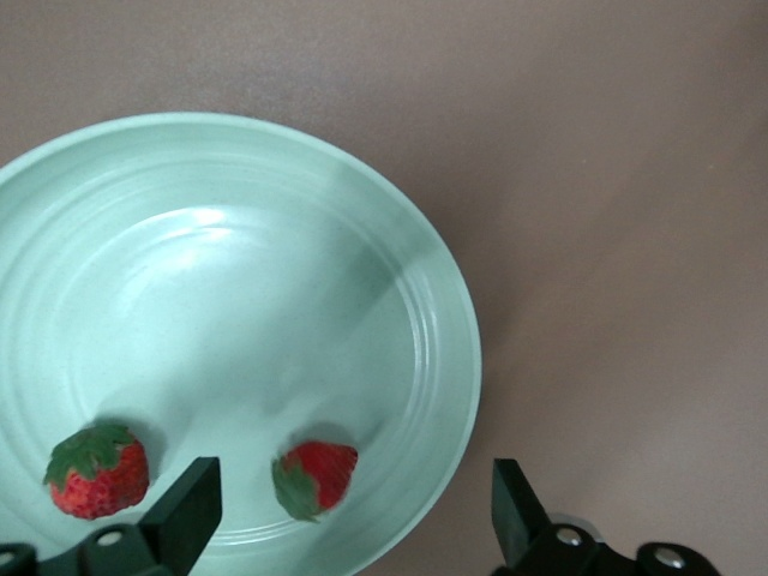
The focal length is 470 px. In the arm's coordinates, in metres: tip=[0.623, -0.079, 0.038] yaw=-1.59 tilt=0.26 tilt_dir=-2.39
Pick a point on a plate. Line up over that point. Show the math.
Plate: at (220, 287)
Where the gripper would land: (347, 414)
Error right in the image ≈ -0.047 m
Error up in the image ≈ 0.059 m
Image right, in the arm's axes = (cos(yaw), sin(yaw)) = (cos(-1.59), sin(-1.59)) = (-0.019, -1.000)
Image up, in the arm's axes = (-sin(yaw), cos(yaw)) = (1.000, -0.019)
Move = error right * image right + error up * image up = -0.047 * (-0.019, -1.000) + 0.059 * (1.000, -0.019) = (0.060, 0.046) m
Goal = tip + move = (0.623, -0.079) + (0.060, 0.046) = (0.683, -0.033) m
Distance to move = sqrt(0.060^2 + 0.046^2) = 0.076 m
Lined up before moving (within 0.02 m)? 0.076 >= 0.02, so no
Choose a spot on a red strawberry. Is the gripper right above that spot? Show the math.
Red strawberry: at (97, 474)
Where the gripper would land: (347, 414)
Error right in the image ≈ -0.092 m
Error up in the image ≈ -0.001 m
Image right, in the arm's axes = (cos(yaw), sin(yaw)) = (cos(-1.59), sin(-1.59)) = (-0.019, -1.000)
Image up, in the arm's axes = (-sin(yaw), cos(yaw)) = (1.000, -0.019)
Move = error right * image right + error up * image up = -0.092 * (-0.019, -1.000) + (-0.001) * (1.000, -0.019) = (0.001, 0.092) m
Goal = tip + move = (0.623, -0.079) + (0.001, 0.092) = (0.624, 0.013) m
Distance to move = sqrt(0.001^2 + 0.092^2) = 0.092 m
Lined up (within 0.02 m)? 0.092 >= 0.02, so no
